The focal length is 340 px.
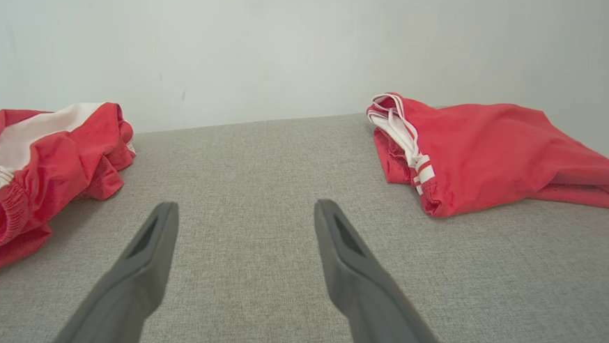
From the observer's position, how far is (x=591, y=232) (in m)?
0.280

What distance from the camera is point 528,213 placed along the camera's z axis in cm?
29.5

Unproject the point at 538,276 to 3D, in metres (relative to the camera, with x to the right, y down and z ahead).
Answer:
(0.156, 0.071, 0.240)

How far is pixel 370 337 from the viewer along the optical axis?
7.0 centimetres

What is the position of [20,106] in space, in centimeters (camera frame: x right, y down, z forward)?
(-52.8, -12.5, 57.7)

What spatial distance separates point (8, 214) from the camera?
19.4cm

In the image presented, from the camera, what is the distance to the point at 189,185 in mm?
321

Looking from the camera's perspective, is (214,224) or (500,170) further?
(500,170)

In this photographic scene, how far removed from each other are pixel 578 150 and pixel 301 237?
0.883 ft

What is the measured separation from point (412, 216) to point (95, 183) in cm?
28.0

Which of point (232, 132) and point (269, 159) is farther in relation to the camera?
point (232, 132)

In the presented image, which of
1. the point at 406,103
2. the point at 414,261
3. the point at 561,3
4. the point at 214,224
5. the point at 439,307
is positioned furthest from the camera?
the point at 561,3

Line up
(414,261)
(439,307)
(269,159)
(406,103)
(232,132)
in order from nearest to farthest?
(439,307)
(414,261)
(269,159)
(406,103)
(232,132)

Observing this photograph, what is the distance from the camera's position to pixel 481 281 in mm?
235

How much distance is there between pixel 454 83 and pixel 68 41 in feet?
2.226

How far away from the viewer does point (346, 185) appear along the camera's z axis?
324 millimetres

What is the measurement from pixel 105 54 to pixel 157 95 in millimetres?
106

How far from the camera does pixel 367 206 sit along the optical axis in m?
0.297

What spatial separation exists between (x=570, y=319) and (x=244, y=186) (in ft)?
0.831

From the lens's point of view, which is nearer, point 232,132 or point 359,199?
point 359,199

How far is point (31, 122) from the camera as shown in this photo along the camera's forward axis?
0.900 feet

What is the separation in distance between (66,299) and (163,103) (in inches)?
18.42

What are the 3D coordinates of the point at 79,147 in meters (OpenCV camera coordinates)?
(-0.211, -0.024, 0.297)
